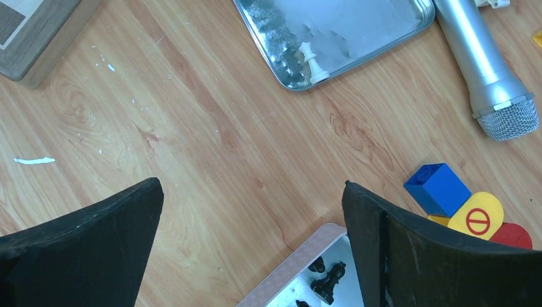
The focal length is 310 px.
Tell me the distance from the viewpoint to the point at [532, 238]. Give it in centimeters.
Maybe 31.8 cm.

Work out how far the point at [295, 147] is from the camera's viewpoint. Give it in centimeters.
Its depth is about 29.5 cm.

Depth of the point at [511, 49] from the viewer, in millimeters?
339 mm.

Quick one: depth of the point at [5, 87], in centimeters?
I'd say 26.5 cm.

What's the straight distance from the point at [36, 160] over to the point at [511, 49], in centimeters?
Looks like 49.4 cm.

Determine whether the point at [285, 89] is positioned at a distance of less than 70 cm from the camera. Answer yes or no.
yes

